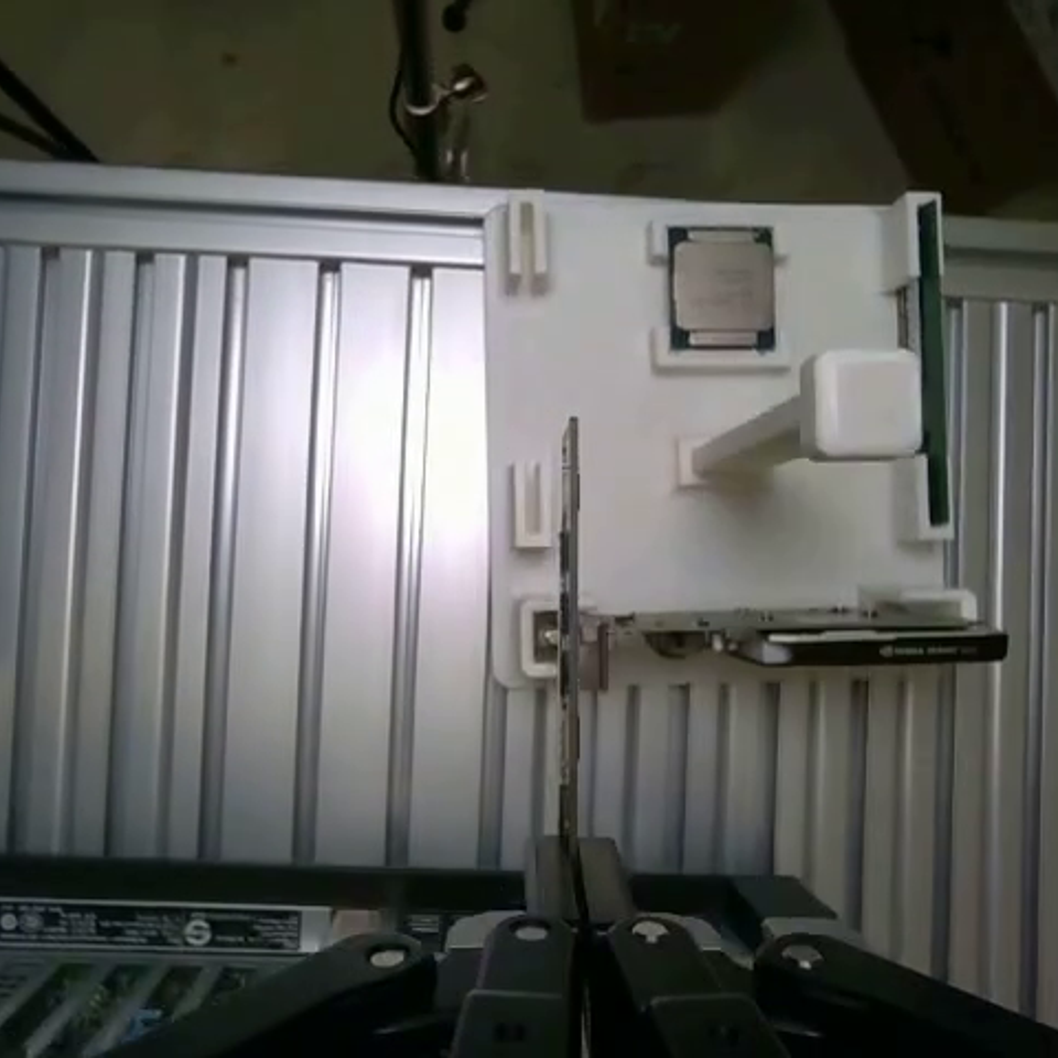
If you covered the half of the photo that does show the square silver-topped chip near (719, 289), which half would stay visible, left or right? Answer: left
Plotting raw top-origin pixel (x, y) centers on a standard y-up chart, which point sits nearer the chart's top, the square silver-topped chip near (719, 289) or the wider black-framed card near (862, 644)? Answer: the wider black-framed card
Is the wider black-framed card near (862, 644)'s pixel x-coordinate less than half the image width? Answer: no
